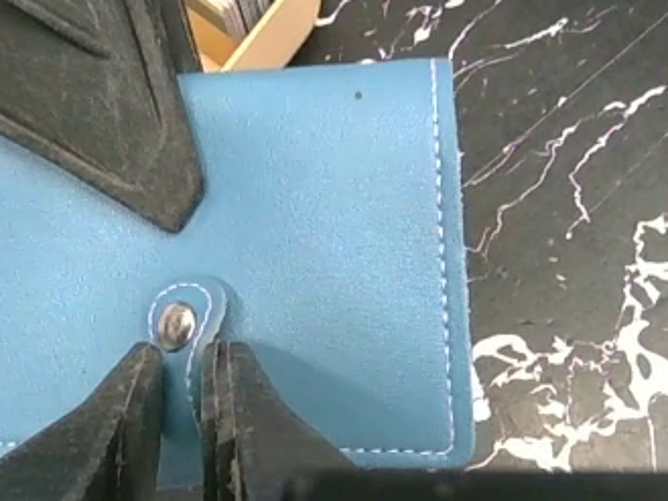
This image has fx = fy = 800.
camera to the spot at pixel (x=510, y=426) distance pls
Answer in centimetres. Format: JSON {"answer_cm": 30.3}
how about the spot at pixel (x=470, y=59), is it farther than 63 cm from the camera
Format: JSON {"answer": false}
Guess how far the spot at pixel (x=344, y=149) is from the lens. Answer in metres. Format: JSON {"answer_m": 0.150}
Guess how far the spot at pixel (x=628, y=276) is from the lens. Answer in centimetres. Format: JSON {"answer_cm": 31.5}
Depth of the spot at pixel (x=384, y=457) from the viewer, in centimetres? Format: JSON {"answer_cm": 15.0}
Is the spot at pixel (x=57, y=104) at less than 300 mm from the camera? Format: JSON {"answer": true}
